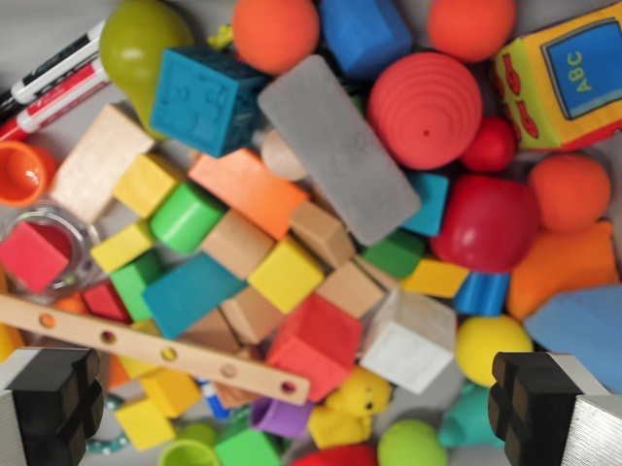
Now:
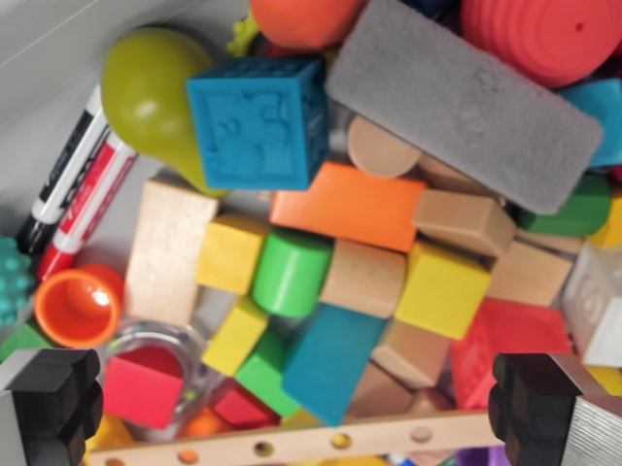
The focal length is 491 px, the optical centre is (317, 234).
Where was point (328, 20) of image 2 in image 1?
[277, 56]
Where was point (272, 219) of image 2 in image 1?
[190, 173]
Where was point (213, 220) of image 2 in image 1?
[145, 154]
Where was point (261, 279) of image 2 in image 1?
[163, 212]
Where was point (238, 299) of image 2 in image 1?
[138, 220]
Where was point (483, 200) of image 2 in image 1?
[336, 221]
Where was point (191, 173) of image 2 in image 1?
[143, 112]
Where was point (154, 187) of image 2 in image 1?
[111, 111]
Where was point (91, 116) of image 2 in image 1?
[88, 41]
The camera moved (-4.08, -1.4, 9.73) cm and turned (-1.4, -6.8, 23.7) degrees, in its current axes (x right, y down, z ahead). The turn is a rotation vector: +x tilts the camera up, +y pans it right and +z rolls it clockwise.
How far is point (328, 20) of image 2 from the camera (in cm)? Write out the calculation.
Match in image 1: (277, 56)
Lens distortion: small
Without the rotation = (277, 56) rotated by (1.4, 6.8, -23.7) degrees = (263, 64)
Parallax in x = 263 − 328 = -65 px
Pixels from centre = 263 − 317 = -54 px
Depth = (focal length × move right − pixels from centre × move ahead) ÷ parallax = (491 × (-4.08) − (-54) × 9.73) ÷ (-65) = (-2003.28 − (-525.42)) ÷ (-65) = -1477.86 ÷ (-65) = 22.7 cm
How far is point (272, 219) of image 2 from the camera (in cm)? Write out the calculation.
Match in image 1: (190, 173)
Lens distortion: small
Without the rotation = (190, 173) rotated by (1.4, 6.8, -23.7) degrees = (233, 206)
Parallax in x = 233 − 272 = -39 px
Pixels from centre = 233 − 317 = -84 px
Depth = (focal length × move right − pixels from centre × move ahead) ÷ parallax = (491 × (-4.08) − (-84) × 9.73) ÷ (-39) = (-2003.28 − (-817.32)) ÷ (-39) = -1185.96 ÷ (-39) = 30.4 cm
